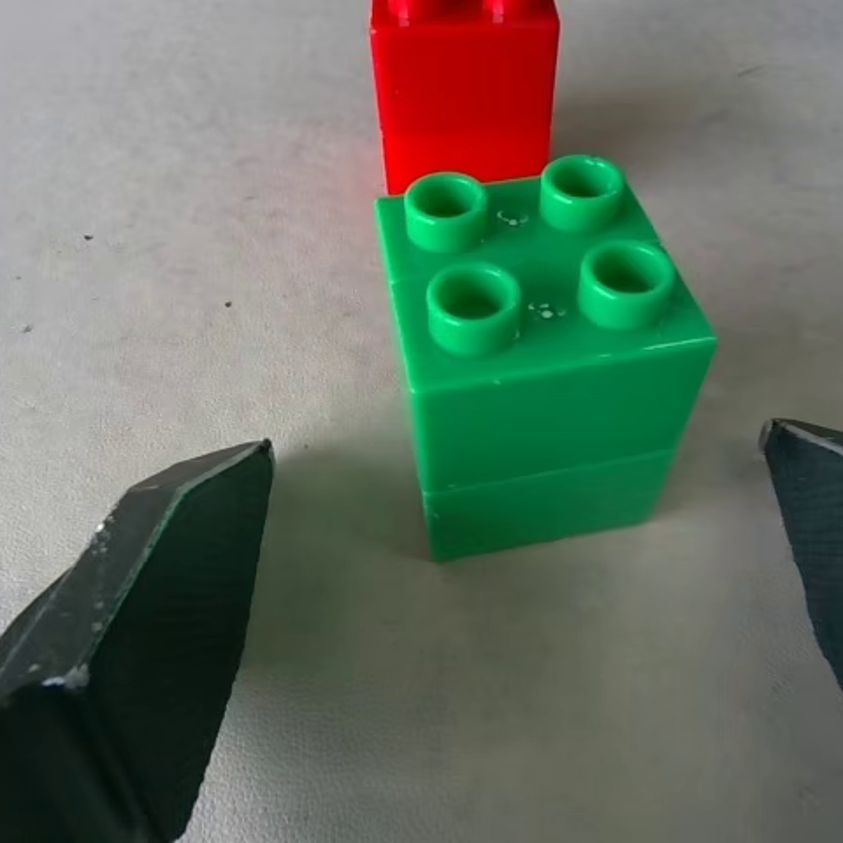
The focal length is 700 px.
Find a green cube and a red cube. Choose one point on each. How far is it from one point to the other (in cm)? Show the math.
Green cube: pixel (543, 350), depth ≈ 7.1 cm
Red cube: pixel (466, 86), depth ≈ 11.5 cm
Offset in the image plane ≈ 5.0 cm
Depth offset = 11.5 − 7.1 = 4.4 cm
Straight-line distance = √(offset in the image plane² + depth offset²) = √(5.0² + 4.4²) = 6.7 cm
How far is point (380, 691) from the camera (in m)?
0.083
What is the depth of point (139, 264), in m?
0.130
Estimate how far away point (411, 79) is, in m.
0.114
